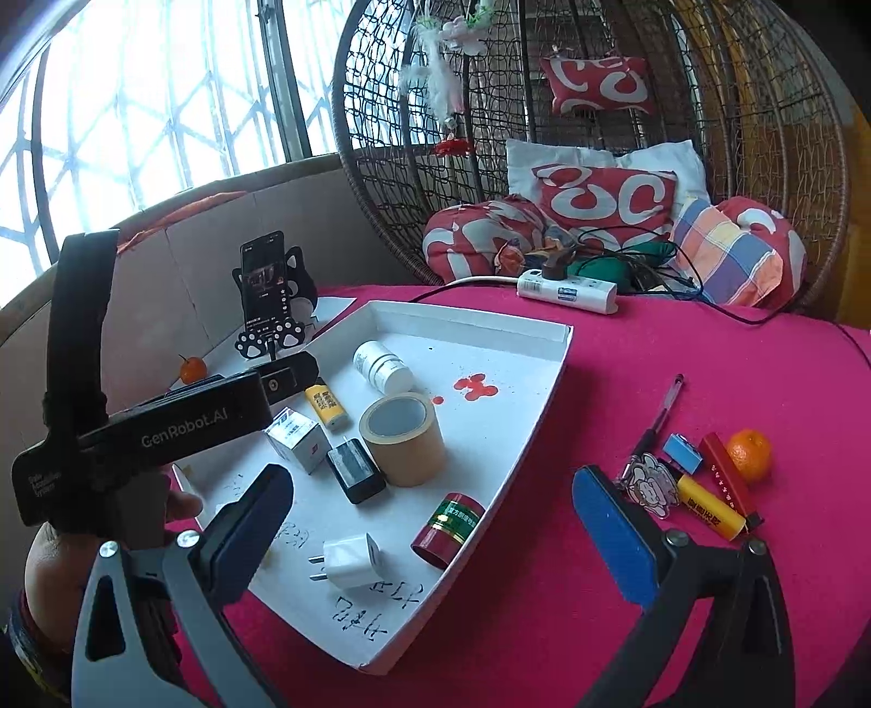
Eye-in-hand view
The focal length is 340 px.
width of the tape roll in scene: 4.7 cm.
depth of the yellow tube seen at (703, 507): 13.8 cm.
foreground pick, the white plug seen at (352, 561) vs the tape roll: The white plug.
